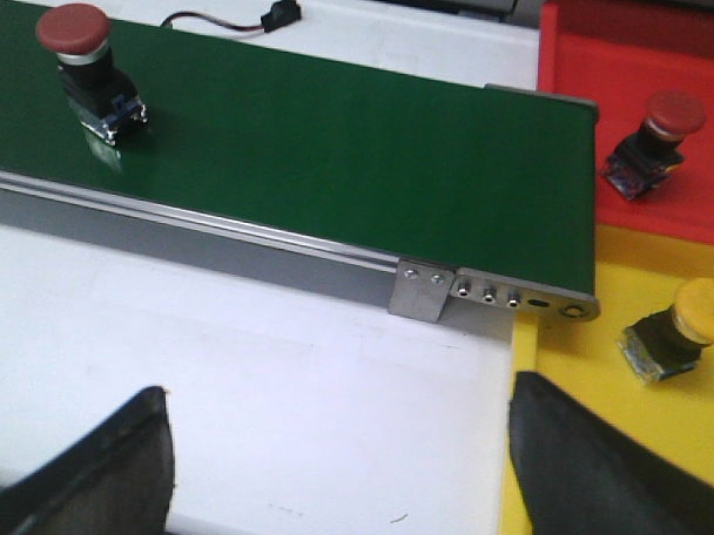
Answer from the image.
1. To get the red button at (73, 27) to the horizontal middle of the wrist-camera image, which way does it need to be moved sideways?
right
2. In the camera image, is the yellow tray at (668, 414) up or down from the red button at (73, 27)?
down
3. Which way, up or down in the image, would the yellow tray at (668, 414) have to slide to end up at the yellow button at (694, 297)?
up
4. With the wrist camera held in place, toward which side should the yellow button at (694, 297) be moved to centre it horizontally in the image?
left
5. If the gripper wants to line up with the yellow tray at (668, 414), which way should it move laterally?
right
